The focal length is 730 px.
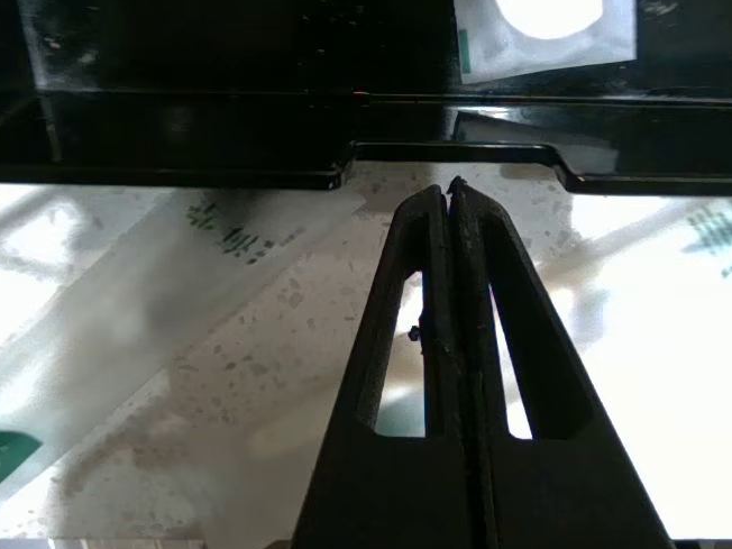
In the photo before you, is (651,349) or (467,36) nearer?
(467,36)

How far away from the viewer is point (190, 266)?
0.207 metres

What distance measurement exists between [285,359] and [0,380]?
8.9 cm

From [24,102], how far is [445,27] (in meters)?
0.098

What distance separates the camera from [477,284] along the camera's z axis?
0.107m

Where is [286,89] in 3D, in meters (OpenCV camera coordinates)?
(-0.019, -0.044, 0.173)

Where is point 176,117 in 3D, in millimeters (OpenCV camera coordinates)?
(-42, -35, 163)

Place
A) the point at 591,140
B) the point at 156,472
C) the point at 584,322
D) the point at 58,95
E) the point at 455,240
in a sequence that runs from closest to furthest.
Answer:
the point at 455,240
the point at 591,140
the point at 58,95
the point at 584,322
the point at 156,472

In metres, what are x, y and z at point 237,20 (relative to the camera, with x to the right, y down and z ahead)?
(-0.029, -0.058, 0.166)

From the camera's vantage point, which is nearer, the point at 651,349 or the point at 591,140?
the point at 591,140

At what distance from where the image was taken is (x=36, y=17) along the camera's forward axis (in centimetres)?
16.7

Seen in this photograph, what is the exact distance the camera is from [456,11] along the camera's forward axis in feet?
0.516

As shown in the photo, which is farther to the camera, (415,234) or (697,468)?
(697,468)

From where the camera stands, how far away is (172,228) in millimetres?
199

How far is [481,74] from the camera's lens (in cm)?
16.3

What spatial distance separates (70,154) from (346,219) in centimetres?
7.7

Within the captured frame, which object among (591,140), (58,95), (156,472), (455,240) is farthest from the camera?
(156,472)

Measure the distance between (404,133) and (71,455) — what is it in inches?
6.45

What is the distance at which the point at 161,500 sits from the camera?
0.822 feet

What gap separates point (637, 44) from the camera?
0.160 metres

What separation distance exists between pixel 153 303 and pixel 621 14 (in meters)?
0.146

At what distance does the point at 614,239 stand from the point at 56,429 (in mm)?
181

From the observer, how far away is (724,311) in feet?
0.680
